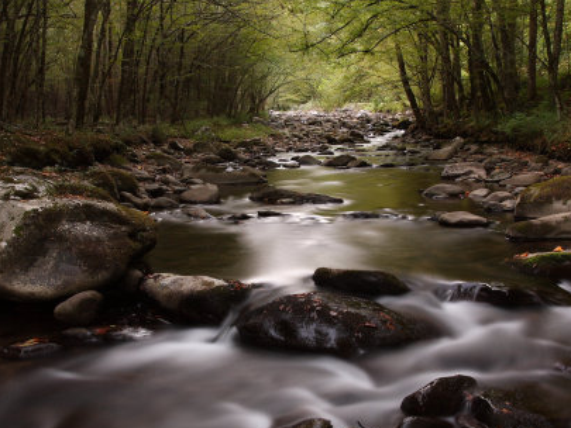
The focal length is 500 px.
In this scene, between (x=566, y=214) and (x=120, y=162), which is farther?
(x=120, y=162)

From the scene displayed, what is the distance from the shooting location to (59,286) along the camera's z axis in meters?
4.33

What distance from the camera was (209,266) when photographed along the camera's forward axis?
6048mm

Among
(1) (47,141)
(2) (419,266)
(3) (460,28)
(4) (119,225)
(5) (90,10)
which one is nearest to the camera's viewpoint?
(4) (119,225)

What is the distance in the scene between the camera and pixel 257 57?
25433mm

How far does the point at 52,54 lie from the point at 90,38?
1623 cm

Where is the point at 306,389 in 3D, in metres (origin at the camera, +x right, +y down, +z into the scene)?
(0.15, 1.23, 3.45)

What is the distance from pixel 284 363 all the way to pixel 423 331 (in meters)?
1.27

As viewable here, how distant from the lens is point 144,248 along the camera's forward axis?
517cm

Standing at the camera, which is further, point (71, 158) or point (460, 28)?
point (460, 28)

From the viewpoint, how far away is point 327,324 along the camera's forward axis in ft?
13.1

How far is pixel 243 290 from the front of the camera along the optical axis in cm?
484

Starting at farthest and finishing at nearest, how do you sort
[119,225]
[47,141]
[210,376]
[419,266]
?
[47,141], [419,266], [119,225], [210,376]

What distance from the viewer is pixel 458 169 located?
1296cm

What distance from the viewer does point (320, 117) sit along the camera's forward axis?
170 ft

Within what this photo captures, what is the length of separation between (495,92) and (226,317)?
1974 cm

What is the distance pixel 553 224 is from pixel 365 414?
478 cm

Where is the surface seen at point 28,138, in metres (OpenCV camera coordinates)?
(-5.19, -1.52, 10.07)

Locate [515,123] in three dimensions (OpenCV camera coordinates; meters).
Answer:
(6.56, -2.59, 14.32)

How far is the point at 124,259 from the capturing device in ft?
15.8

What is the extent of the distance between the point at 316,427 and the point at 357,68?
2657 centimetres

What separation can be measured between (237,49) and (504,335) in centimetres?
2377

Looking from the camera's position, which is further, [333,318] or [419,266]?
[419,266]
